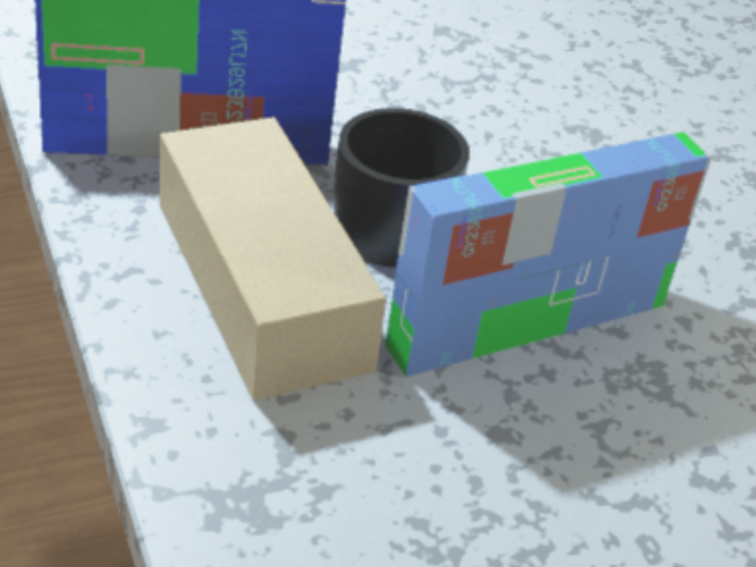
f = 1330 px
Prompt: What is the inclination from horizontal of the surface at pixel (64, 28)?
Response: 90 degrees.

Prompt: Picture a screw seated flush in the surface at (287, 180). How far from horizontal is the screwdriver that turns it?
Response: 90 degrees.

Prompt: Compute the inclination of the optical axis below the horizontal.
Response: 41 degrees.

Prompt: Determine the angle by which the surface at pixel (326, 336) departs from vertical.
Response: 0 degrees.

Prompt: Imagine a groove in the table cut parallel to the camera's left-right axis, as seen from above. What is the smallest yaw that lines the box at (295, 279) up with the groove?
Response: 66 degrees.

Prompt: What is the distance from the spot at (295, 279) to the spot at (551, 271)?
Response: 0.13 metres.

